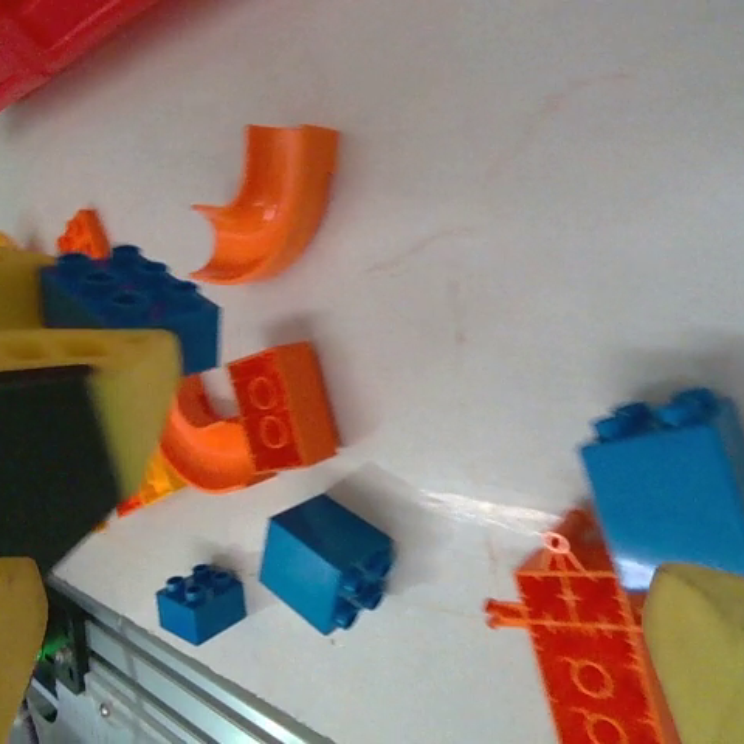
> If you push the blue block near (671, 471) toward the centre of the photo, on which side of it are you, right or left? Answer in JSON.
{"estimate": "right"}
> Going left to right through the image, is the blue block near (671, 471) the first of the blue block near (671, 471) and the blue brick near (124, 290) you would count? Answer in JSON.
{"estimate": "no"}
> If a depth cutoff kept only the closer of the curved orange brick near (265, 228) and the blue brick near (124, 290), would the curved orange brick near (265, 228) be cut out? Answer in JSON.
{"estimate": "yes"}
> Suppose this photo were printed on window glass so it reads correctly from indoors. Seen from outdoors, is the long orange studded lego near (582, 620) to the left or right of the curved orange brick near (265, 228)? Answer in JSON.
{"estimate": "left"}
> If a depth map placed the blue block near (671, 471) at the distance where the curved orange brick near (265, 228) really is, would the mapped distance for the blue block near (671, 471) be too low or too high? Answer in JSON.
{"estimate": "too high"}
> Sorting by position in the frame with the lowest in the image listed first, which of the curved orange brick near (265, 228) or the blue block near (671, 471) comes first? Answer in JSON.
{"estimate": "the blue block"}
